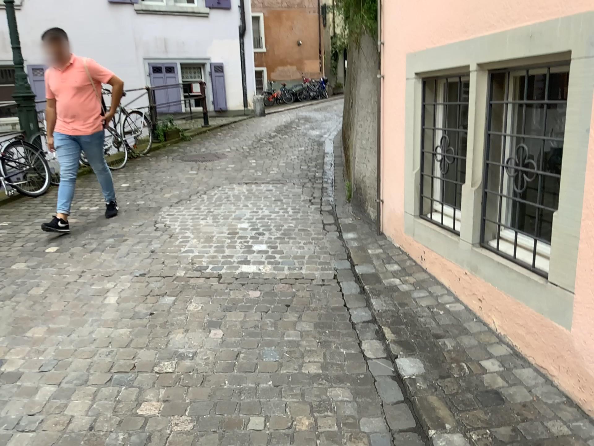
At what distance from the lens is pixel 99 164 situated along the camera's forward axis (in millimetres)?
4570

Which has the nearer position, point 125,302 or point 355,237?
point 125,302

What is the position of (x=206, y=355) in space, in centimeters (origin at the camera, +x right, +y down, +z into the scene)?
(-42, 65, 243)

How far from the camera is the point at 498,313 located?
7.91 feet

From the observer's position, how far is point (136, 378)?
89.4 inches

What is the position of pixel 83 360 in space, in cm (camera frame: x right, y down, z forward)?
(-102, 67, 242)

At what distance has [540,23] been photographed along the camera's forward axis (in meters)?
1.93

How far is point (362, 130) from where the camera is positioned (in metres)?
4.22

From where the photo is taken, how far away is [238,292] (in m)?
3.03

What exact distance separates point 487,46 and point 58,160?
3.55 meters

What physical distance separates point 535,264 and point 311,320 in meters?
1.16

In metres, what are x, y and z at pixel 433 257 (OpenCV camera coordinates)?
(0.87, 0.21, 3.03)

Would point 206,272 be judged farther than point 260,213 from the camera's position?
No

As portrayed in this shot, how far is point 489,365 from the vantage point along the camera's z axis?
2188 mm

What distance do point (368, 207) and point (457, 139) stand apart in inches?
52.2

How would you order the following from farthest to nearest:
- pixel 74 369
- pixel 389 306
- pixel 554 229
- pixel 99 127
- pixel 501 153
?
pixel 99 127 → pixel 389 306 → pixel 501 153 → pixel 74 369 → pixel 554 229

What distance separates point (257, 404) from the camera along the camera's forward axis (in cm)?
209

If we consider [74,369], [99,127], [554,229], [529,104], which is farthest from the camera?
[99,127]

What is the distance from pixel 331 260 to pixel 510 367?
147 centimetres

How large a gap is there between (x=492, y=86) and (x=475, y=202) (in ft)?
1.94

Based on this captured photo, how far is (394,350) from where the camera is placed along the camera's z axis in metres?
2.37

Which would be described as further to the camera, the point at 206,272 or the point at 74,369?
the point at 206,272

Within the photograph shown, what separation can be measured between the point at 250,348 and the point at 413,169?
161 cm
